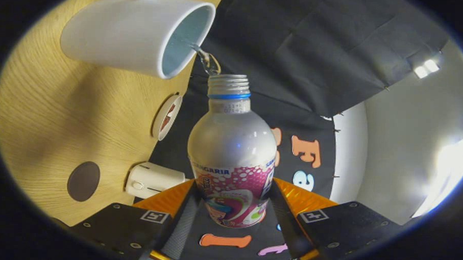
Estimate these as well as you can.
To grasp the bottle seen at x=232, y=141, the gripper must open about two inches.
